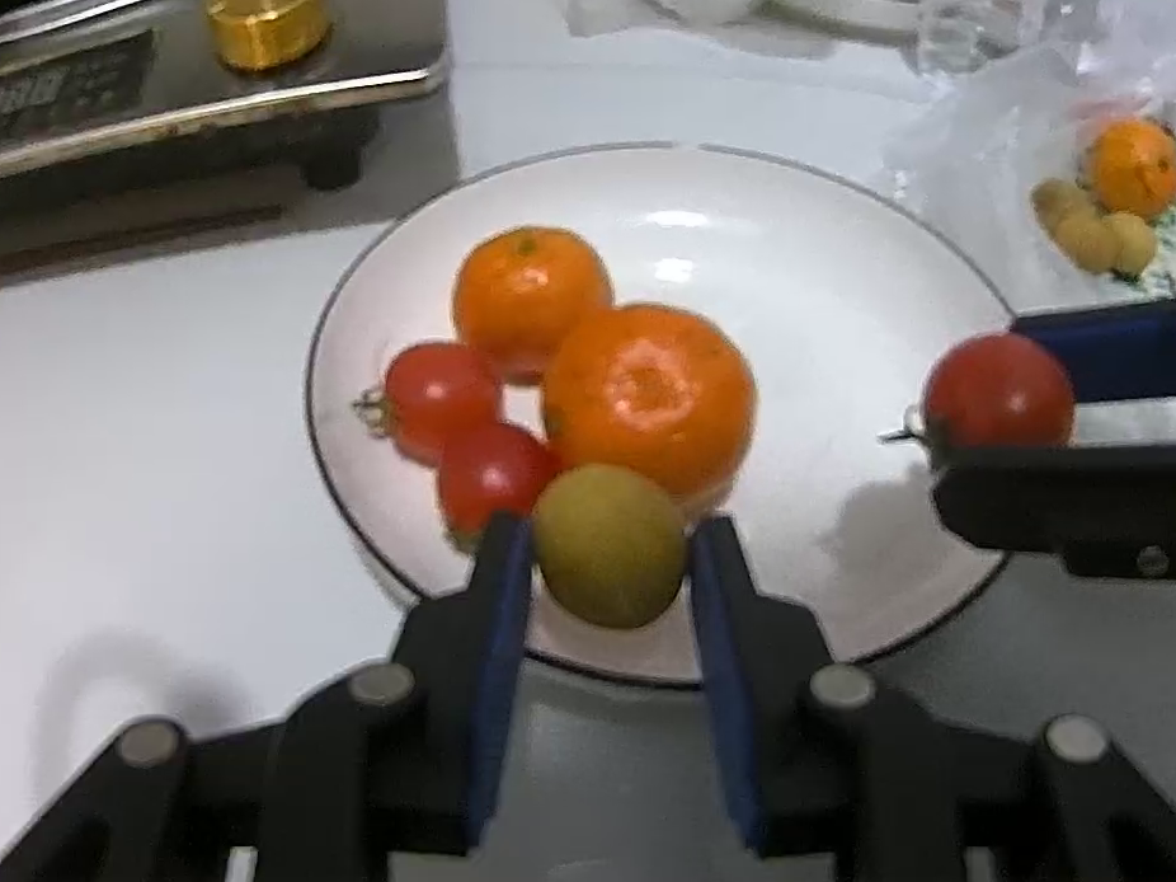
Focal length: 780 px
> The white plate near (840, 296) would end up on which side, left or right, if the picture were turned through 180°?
left
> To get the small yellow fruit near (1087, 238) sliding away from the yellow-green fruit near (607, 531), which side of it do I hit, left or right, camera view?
left
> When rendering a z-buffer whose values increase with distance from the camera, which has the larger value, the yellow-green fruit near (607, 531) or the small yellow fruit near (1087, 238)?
the small yellow fruit
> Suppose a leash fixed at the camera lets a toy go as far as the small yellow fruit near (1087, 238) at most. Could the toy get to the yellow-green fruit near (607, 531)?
yes
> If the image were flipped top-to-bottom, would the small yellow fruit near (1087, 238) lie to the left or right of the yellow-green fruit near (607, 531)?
right
